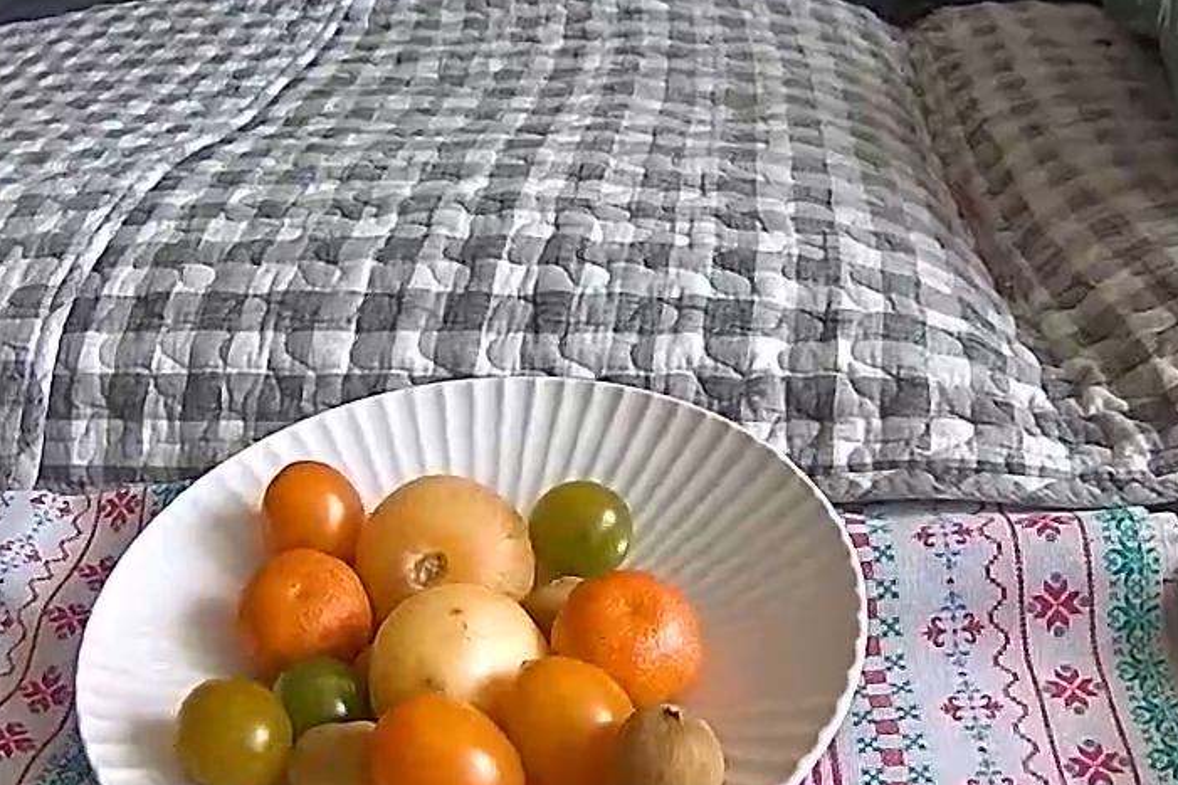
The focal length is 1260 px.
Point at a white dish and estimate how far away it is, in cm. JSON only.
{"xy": [736, 526], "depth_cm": 36.0}
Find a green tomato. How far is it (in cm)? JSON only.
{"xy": [577, 526], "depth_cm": 35.3}
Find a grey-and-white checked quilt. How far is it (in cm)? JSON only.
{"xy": [91, 246], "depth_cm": 44.4}
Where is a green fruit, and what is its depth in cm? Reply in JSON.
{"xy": [325, 693], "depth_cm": 30.6}
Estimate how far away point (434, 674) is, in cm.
29.8
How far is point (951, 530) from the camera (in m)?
0.363
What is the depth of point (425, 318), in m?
0.424
